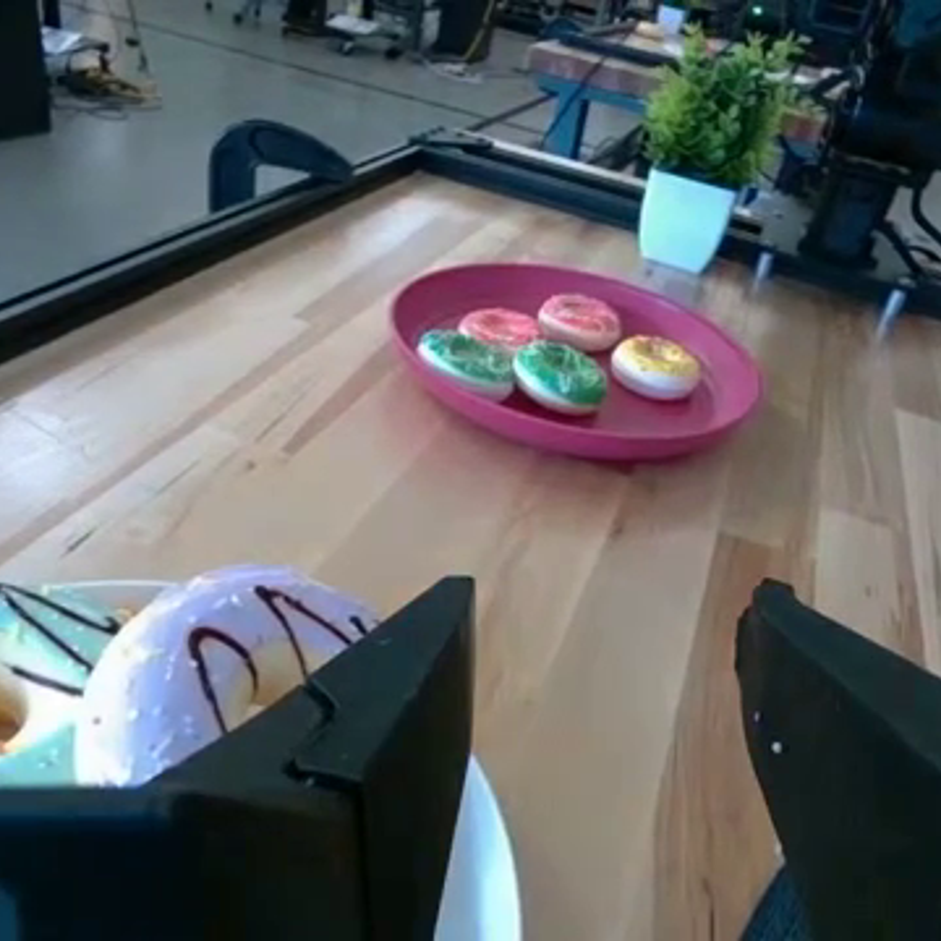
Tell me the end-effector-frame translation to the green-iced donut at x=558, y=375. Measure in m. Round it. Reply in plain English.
Measured from the fingertips in the gripper's own frame, the green-iced donut at x=558, y=375 lies 0.01 m to the left, 0.04 m down and 0.31 m forward.
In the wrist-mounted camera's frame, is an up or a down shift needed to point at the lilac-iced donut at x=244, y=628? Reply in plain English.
Seen from the hand camera, aiming at the lilac-iced donut at x=244, y=628 calls for a shift down.
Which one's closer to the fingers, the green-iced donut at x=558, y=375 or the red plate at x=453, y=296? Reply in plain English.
The fingertips lie closer to one of the green-iced donut at x=558, y=375 and the red plate: the green-iced donut.
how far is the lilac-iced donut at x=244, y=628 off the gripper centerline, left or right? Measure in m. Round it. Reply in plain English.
To be in line with the lilac-iced donut at x=244, y=628, the fingertips should slide 0.06 m to the left.
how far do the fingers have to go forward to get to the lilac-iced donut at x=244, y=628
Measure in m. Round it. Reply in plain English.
Ignoring sideways offset, the lilac-iced donut at x=244, y=628 is ahead of the fingertips along the tool axis by 0.03 m.
